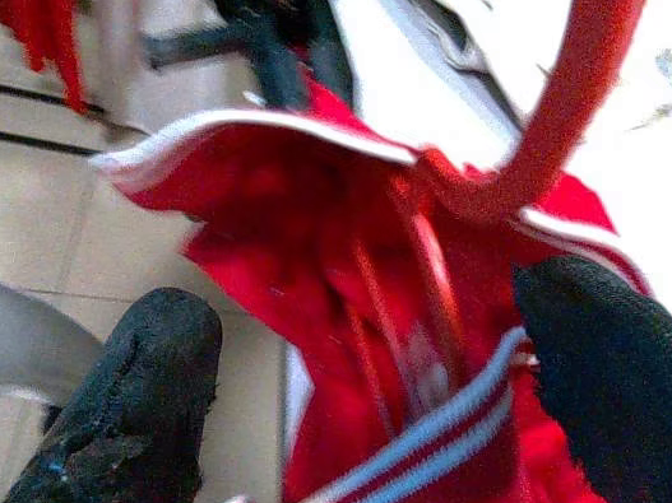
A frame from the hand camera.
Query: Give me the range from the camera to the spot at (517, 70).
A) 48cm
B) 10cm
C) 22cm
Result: A
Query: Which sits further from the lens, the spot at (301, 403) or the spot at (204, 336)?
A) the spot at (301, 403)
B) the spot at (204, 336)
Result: A
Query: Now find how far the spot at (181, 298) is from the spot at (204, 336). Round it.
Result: 1cm
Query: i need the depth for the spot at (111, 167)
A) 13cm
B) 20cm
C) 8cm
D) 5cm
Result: A
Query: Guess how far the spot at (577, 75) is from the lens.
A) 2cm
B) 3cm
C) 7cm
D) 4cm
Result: C
